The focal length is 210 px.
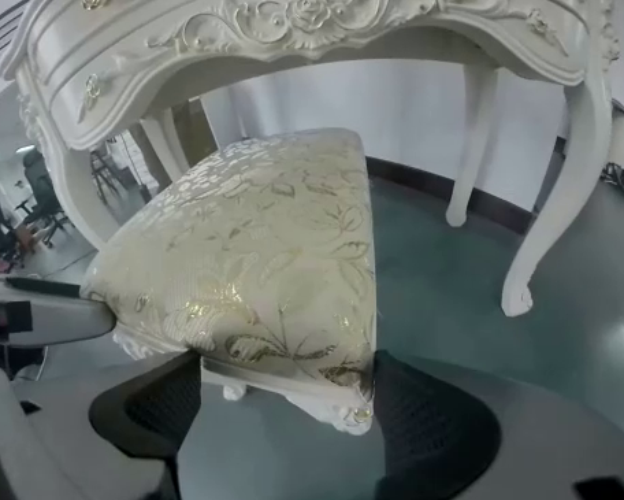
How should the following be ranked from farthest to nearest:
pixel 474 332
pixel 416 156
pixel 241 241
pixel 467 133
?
pixel 416 156 → pixel 467 133 → pixel 474 332 → pixel 241 241

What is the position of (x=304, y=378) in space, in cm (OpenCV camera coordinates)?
(-0.2, 4.7, 6.9)

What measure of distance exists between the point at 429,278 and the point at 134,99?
75.2 cm

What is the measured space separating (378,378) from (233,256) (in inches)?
3.39

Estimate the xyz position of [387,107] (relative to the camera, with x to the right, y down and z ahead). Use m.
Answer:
(0.361, -0.653, 0.835)

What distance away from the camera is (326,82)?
970 millimetres

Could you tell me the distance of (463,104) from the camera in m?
0.601

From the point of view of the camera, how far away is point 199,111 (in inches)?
48.61

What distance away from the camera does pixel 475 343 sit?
0.428 meters

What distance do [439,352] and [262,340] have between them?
0.530 meters

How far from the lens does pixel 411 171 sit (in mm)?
941

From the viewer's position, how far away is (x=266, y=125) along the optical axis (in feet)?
5.186

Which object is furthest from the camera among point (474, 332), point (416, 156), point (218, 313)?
point (416, 156)

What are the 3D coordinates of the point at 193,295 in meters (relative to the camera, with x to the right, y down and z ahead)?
(-0.057, 0.022, 0.089)

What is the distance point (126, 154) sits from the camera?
139.0 centimetres

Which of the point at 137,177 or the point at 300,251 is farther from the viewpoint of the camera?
the point at 137,177

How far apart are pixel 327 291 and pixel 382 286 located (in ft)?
1.831

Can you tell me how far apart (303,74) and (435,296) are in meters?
1.333

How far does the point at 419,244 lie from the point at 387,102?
0.663 metres

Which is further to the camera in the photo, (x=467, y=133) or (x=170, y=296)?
(x=467, y=133)

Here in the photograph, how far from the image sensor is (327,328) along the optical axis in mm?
75

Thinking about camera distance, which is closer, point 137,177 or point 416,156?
point 416,156

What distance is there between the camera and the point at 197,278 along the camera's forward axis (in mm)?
94
